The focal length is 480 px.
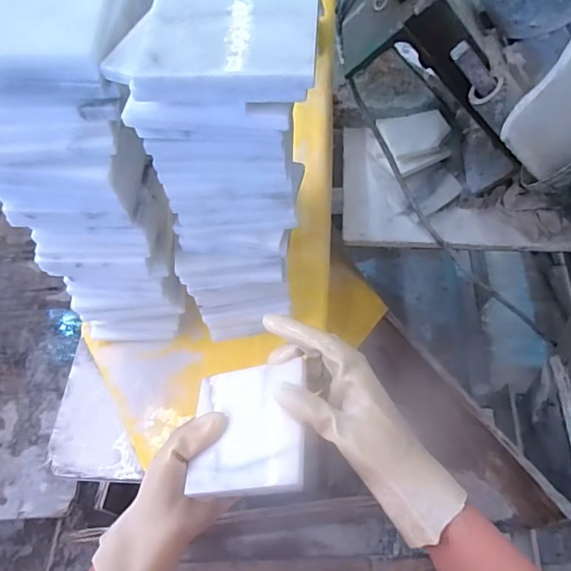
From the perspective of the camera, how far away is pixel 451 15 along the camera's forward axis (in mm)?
527

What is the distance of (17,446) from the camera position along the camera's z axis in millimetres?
1087

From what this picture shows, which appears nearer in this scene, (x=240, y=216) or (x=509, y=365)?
(x=240, y=216)

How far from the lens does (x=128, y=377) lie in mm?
576

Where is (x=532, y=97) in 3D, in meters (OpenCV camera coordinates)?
(0.257, -0.193, 0.508)

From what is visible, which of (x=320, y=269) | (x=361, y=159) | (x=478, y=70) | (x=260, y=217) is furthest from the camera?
(x=361, y=159)

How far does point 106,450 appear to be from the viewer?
1.769 feet

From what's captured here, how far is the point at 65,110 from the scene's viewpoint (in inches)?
13.29

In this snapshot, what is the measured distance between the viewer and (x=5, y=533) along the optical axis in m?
1.207

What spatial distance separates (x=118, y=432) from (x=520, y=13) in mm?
634

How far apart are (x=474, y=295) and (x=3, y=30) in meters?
1.179

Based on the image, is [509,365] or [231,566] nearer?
[231,566]

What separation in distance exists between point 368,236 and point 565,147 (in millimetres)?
290

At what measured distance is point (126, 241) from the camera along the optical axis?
16.98 inches

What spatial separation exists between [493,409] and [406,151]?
2.273 ft

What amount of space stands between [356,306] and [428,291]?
2.729ft

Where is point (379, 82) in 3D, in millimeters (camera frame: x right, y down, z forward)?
(155, -327, 809)

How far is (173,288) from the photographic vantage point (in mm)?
539

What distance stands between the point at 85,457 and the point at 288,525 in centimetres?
85.0

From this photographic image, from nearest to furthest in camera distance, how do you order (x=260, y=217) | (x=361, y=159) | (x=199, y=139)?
(x=199, y=139), (x=260, y=217), (x=361, y=159)

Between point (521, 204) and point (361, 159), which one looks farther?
point (361, 159)

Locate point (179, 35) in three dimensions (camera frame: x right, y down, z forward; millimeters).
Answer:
(-60, -142, 291)

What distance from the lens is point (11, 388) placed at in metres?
1.169
